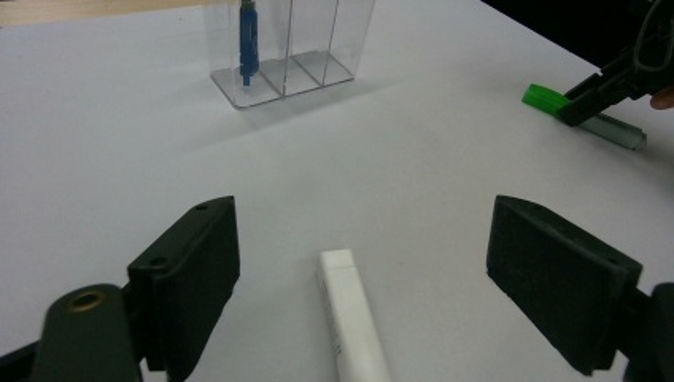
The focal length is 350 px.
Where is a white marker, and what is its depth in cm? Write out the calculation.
Pixel: (350, 317)
Opposite edges: (330, 323), (370, 312)
Apparent span = sqrt((370 - 330)**2 + (323 - 312)**2) = 41 px
True span ~ 2.0 cm
Distance = focal length * true span / apparent span = 350 * 2.0 / 41 = 17.1 cm
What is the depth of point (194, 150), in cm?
24.8
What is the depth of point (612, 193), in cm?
30.1
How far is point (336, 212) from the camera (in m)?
0.235
